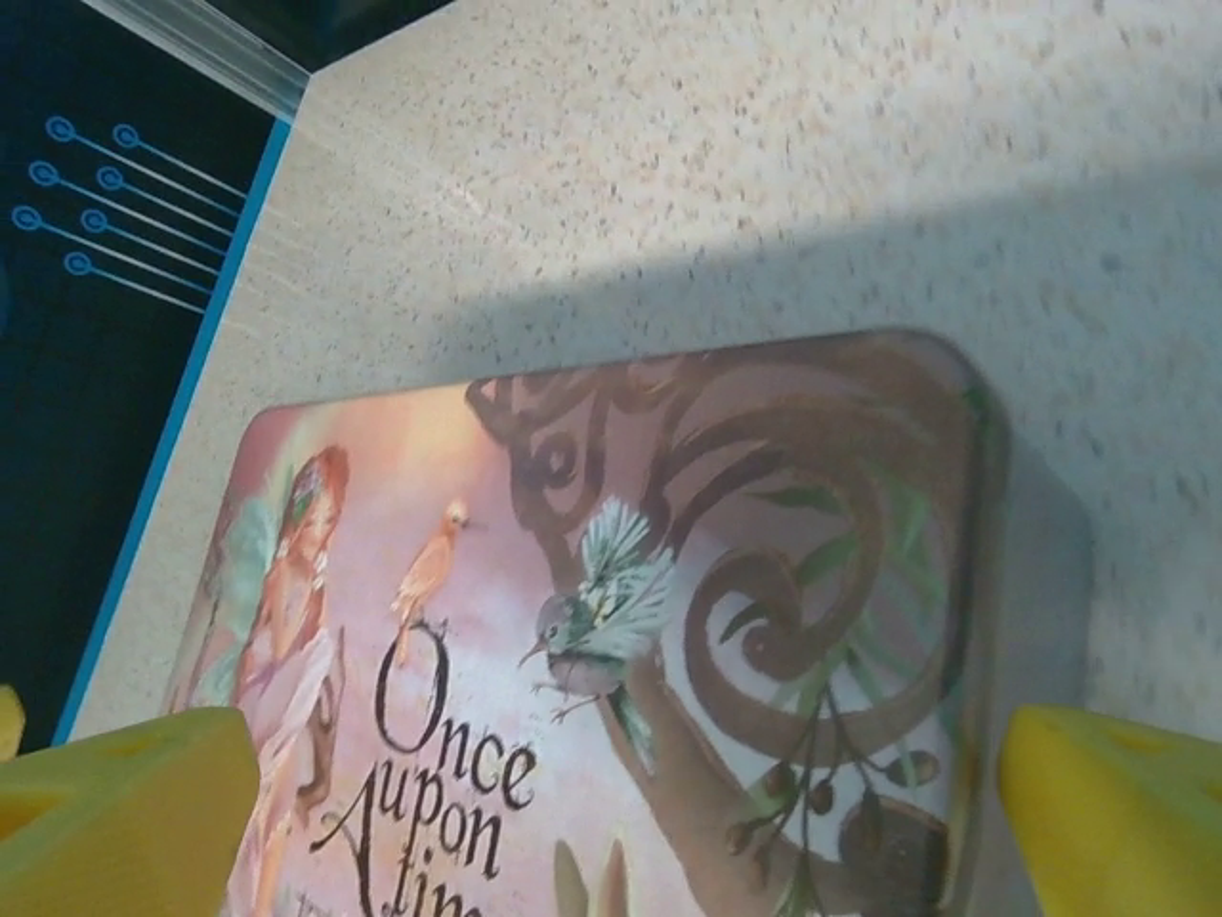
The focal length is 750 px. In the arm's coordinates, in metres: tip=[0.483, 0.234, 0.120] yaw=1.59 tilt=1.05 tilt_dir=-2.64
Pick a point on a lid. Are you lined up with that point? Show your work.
Lid: pixel (631, 572)
Going straight down, the gripper lands at: (714, 749)
Offset right in the image ≈ -0.015 m
Offset up in the image ≈ 0.029 m
Image right, in the arm's axes = (cos(yaw), sin(yaw)) = (cos(1.59), sin(1.59)) = (-0.019, 1.000)
Image up, in the arm's axes = (-sin(yaw), cos(yaw)) = (-1.000, -0.019)
Move = offset right × image right + offset up × image up = -0.015 × (-0.019, 1.000) + 0.029 × (-1.000, -0.019) = (-0.029, -0.016) m
Target = tip + move = (0.483, 0.234) + (-0.029, -0.016) = (0.454, 0.218) m
Distance to move = √((-0.029)² + (-0.016)²) = 0.033 m
Lined up (within 0.02 m)? 0.033 ≥ 0.02, so no
